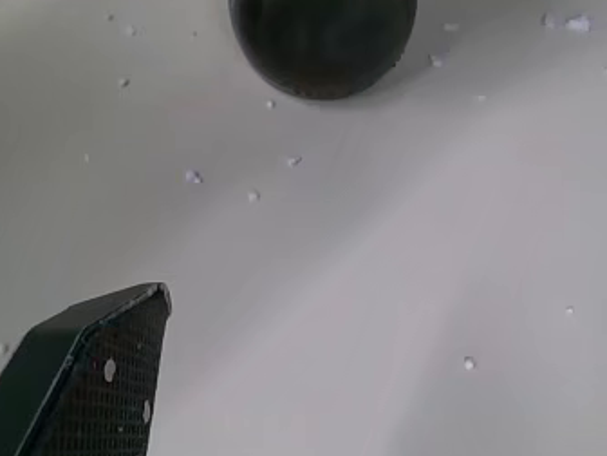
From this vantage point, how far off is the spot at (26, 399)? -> Around 6.6 cm.
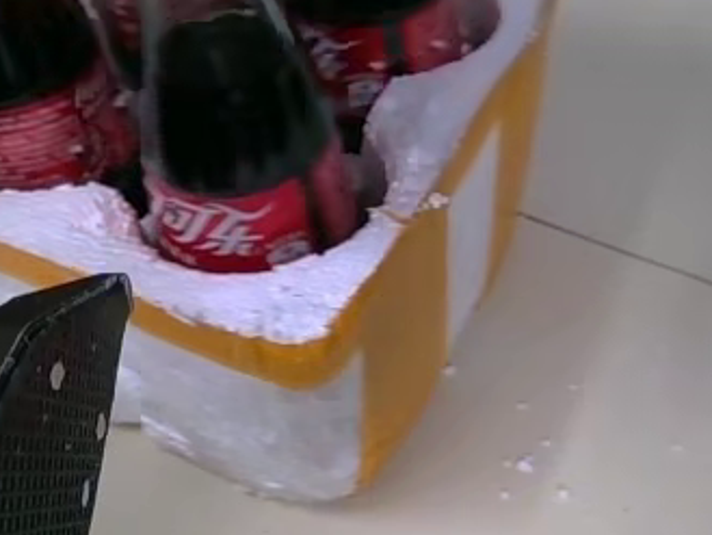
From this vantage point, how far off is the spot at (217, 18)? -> Around 17.2 cm.
